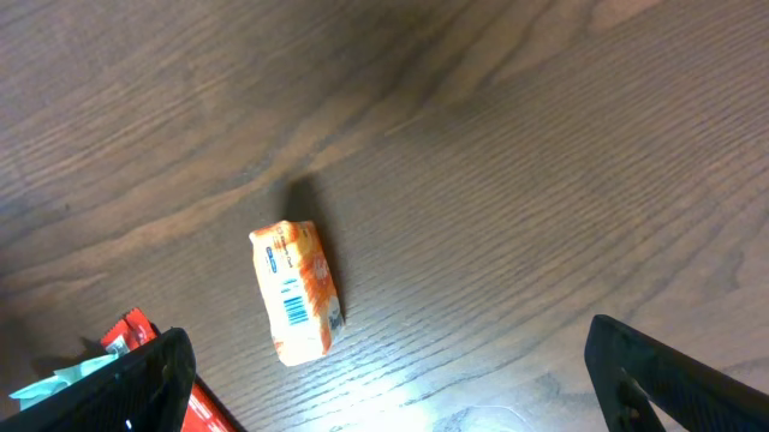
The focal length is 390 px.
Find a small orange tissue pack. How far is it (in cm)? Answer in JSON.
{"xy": [297, 288], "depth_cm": 20.5}
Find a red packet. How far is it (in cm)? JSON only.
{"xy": [132, 331], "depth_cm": 26.7}
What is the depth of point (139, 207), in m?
0.269
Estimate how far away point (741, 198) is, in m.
0.237
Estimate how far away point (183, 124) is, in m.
0.268
